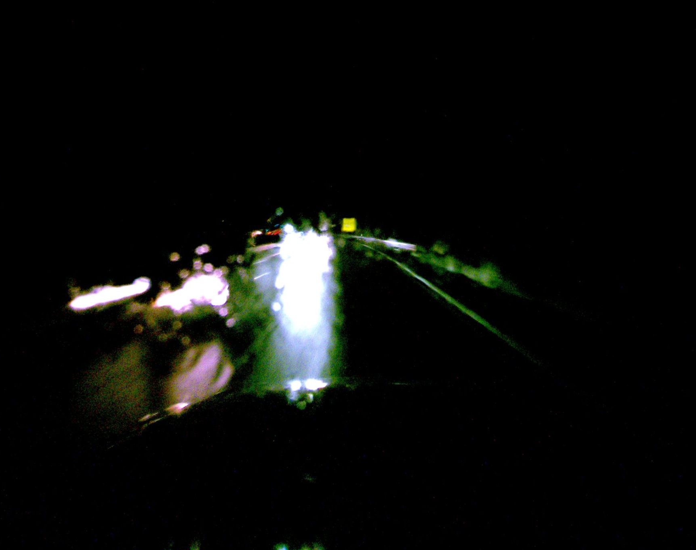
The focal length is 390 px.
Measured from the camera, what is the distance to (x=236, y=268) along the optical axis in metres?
8.17

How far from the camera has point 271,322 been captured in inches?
270

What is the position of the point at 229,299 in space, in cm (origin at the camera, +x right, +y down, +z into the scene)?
(-223, 45, 750)

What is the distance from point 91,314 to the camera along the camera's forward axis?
870 cm

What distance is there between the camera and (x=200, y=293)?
7.19m

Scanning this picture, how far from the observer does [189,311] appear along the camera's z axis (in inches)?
281

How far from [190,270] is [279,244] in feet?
234

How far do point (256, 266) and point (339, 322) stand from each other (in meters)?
3.43

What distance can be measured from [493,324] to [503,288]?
7.33 feet

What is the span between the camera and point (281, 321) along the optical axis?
7.20 meters

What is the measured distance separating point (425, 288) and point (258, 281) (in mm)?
4400

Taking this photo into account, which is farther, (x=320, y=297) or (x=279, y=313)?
(x=320, y=297)

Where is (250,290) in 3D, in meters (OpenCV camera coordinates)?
(-2.22, 0.34, 8.98)

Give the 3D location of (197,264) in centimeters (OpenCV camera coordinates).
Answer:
(-288, -20, 754)

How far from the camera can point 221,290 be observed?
287 inches

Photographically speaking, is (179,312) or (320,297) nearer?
(179,312)

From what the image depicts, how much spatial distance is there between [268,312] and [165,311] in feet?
6.03

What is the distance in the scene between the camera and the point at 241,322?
7.31 m

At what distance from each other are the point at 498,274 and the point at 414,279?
420cm

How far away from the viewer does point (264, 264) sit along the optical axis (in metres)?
10.2
